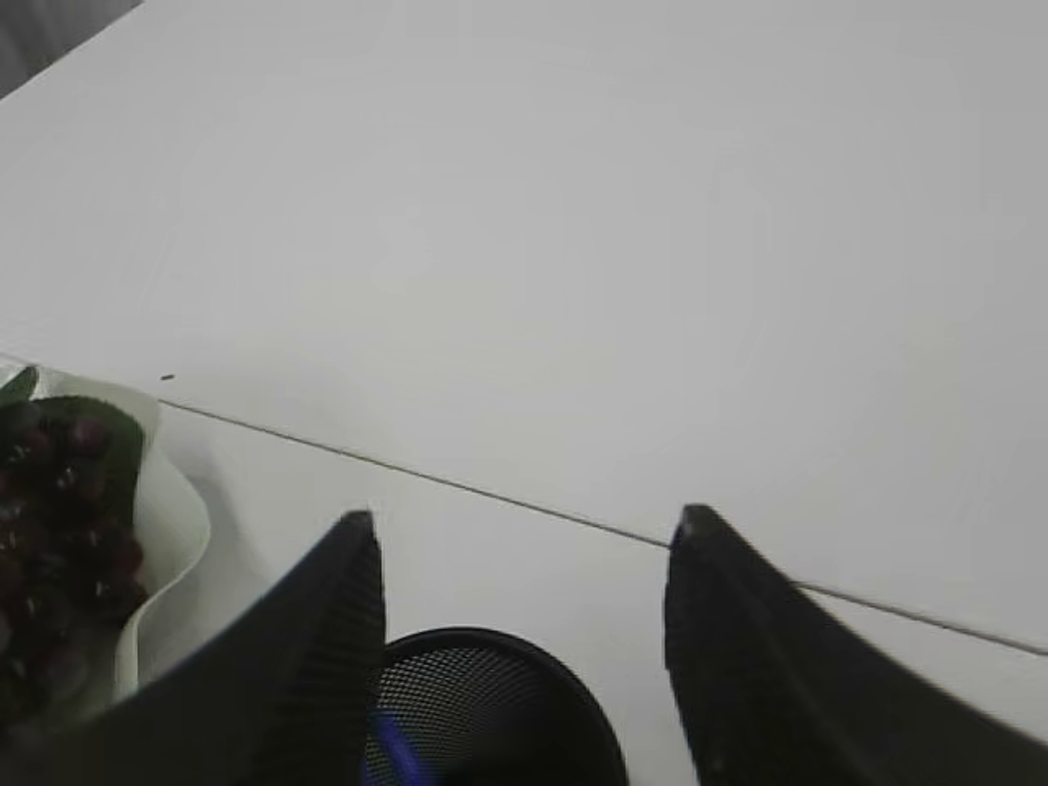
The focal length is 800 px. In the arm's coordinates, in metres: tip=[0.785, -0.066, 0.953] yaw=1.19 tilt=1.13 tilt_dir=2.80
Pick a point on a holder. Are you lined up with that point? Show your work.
Holder: pixel (492, 711)
Going straight down, the gripper lands at: (554, 718)
Error right in the picture ≈ -0.016 m
Error up in the picture ≈ 0.005 m
Picture right, in the arm's axes = (cos(yaw), sin(yaw)) = (cos(1.19), sin(1.19)) = (0.372, 0.928)
Picture up, in the arm's axes = (-sin(yaw), cos(yaw)) = (-0.928, 0.372)
Move = error right × picture right + error up × picture up = -0.016 × (0.372, 0.928) + 0.005 × (-0.928, 0.372) = (-0.011, -0.013) m
Goal = tip + move = (0.785, -0.066) + (-0.011, -0.013) = (0.774, -0.079) m
Distance to move = √((-0.011)² + (-0.013)²) = 0.017 m
Lined up (within 0.02 m)? 0.017 < 0.02, so yes
